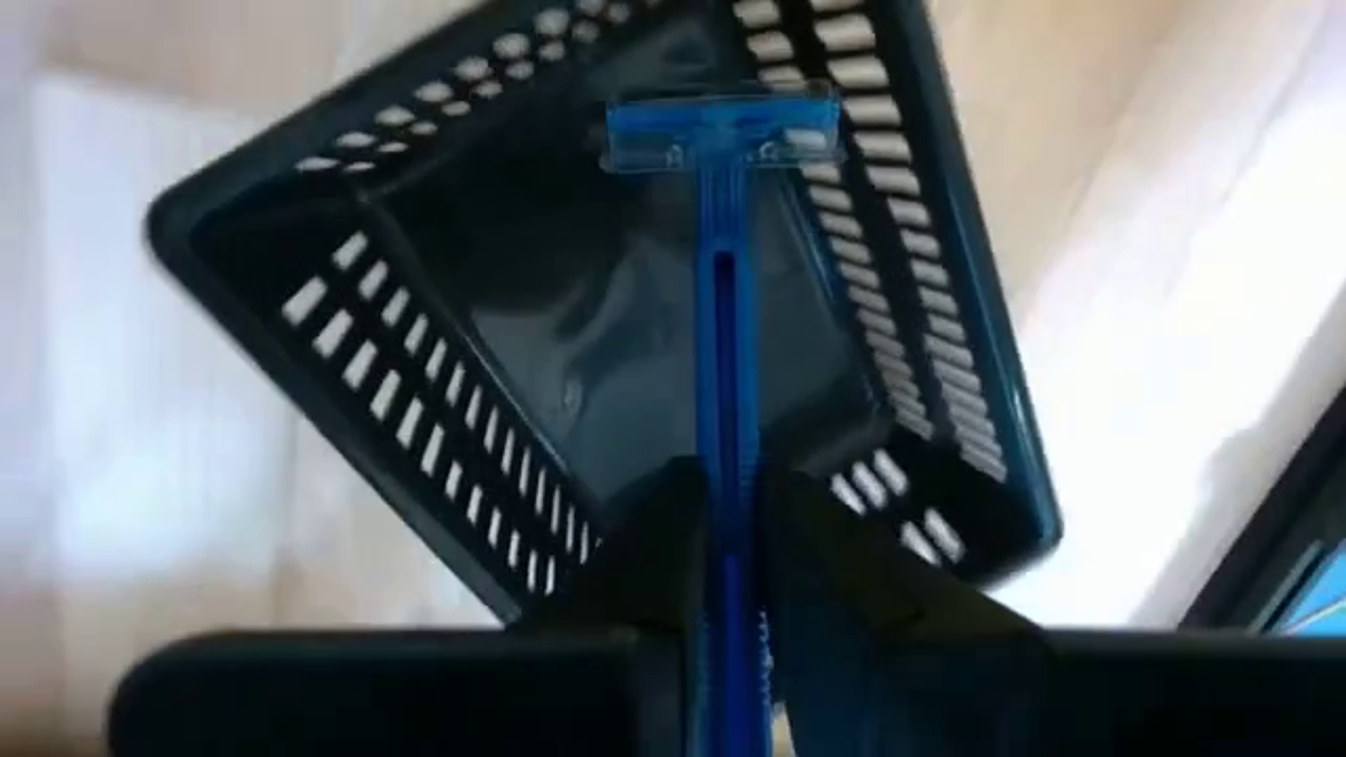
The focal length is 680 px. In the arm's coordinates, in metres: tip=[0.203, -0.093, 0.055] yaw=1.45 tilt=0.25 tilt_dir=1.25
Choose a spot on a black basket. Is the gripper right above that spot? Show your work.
Black basket: pixel (634, 339)
Going straight down, the gripper lands at: (647, 343)
Error right in the image ≈ -0.003 m
Error up in the image ≈ 0.002 m
Image right, in the arm's axes = (cos(yaw), sin(yaw)) = (cos(1.45), sin(1.45)) = (0.121, 0.993)
Image up, in the arm's axes = (-sin(yaw), cos(yaw)) = (-0.993, 0.121)
Move = error right × image right + error up × image up = -0.003 × (0.121, 0.993) + 0.002 × (-0.993, 0.121) = (-0.002, -0.003) m
New position = tip + move = (0.203, -0.093) + (-0.002, -0.003) = (0.201, -0.096) m
Length of the move = √((-0.002)² + (-0.003)²) = 0.004 m
Lined up (within 0.02 m)? 0.004 < 0.02, so yes
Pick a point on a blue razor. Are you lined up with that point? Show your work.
Blue razor: pixel (720, 316)
Going straight down, the gripper lands at: (647, 343)
Error right in the image ≈ -0.003 m
Error up in the image ≈ 0.029 m
Image right, in the arm's axes = (cos(yaw), sin(yaw)) = (cos(1.45), sin(1.45)) = (0.121, 0.993)
Image up, in the arm's axes = (-sin(yaw), cos(yaw)) = (-0.993, 0.121)
Move = error right × image right + error up × image up = -0.003 × (0.121, 0.993) + 0.029 × (-0.993, 0.121) = (-0.029, 0.001) m
New position = tip + move = (0.203, -0.093) + (-0.029, 0.001) = (0.174, -0.092) m
Length of the move = √((-0.029)² + 0.001²) = 0.029 m
Lined up (within 0.02 m)? 0.029 ≥ 0.02, so no
